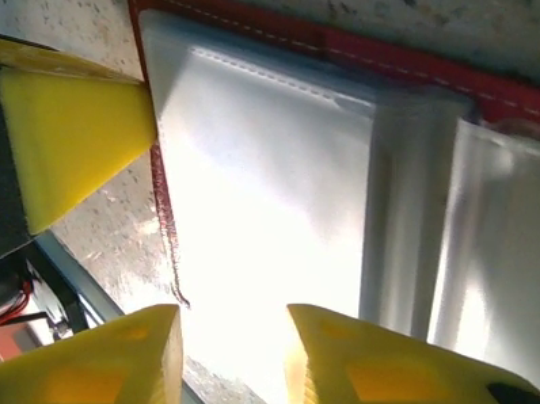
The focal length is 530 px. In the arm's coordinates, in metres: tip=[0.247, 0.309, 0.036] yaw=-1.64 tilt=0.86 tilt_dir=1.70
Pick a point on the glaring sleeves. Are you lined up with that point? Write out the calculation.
Glaring sleeves: pixel (263, 153)
Spot straight below the gripper: (302, 275)
Gap right in the image ≈ -0.011 m
Gap up in the image ≈ 0.023 m
Image right, in the arm's axes = (cos(yaw), sin(yaw)) = (cos(-1.64), sin(-1.64)) = (-0.069, -0.998)
Image up, in the arm's axes = (-sin(yaw), cos(yaw)) = (0.998, -0.069)
Move = gap right · image right + gap up · image up = -0.011 · (-0.069, -0.998) + 0.023 · (0.998, -0.069) = (0.024, 0.009) m
Target = tip + move = (0.247, 0.309) + (0.024, 0.009) = (0.271, 0.318) m
Distance to move = √(0.024² + 0.009²) = 0.026 m
Lined up (within 0.02 m)? 0.026 ≥ 0.02, so no
